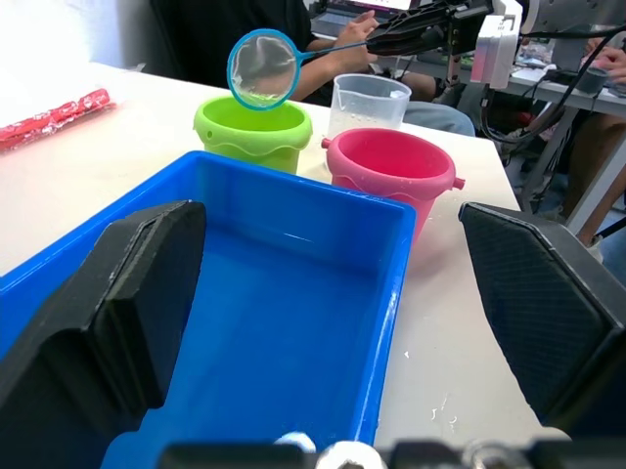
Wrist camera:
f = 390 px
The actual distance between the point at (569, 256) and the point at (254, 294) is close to 0.244 m.
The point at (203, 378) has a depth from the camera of 0.224 m.
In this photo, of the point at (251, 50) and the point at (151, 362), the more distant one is the point at (251, 50).
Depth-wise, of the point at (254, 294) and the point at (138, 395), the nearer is the point at (138, 395).
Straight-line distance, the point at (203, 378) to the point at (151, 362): 0.176 m.
